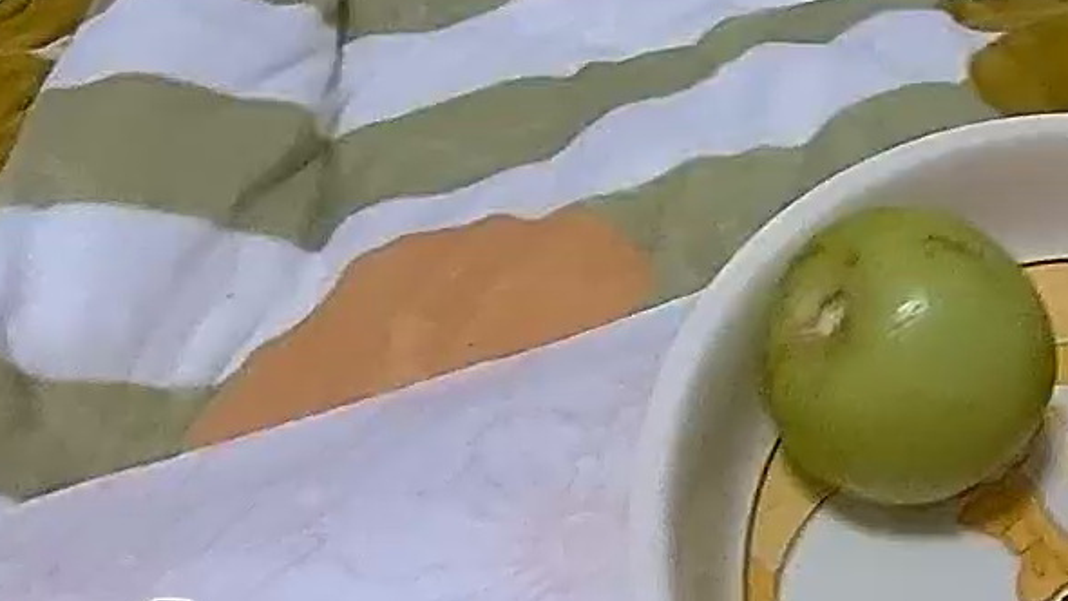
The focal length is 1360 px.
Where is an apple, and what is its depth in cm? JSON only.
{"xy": [909, 353], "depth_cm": 22.5}
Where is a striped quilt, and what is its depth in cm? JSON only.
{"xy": [200, 64], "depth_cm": 57.6}
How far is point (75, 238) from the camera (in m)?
0.502
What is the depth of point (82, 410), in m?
0.485
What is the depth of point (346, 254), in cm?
55.0
